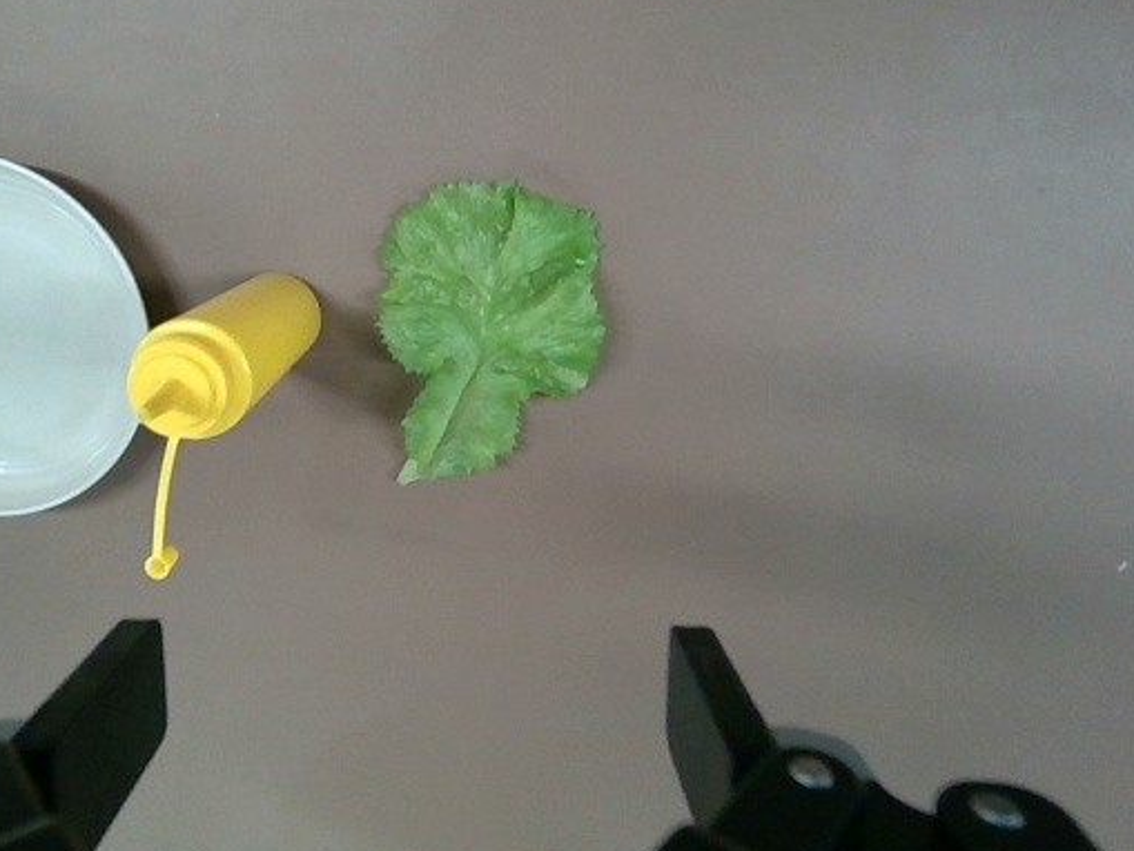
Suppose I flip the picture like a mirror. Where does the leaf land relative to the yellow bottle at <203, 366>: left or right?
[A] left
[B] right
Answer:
A
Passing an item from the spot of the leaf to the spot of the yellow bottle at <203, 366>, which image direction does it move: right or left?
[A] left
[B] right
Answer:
A
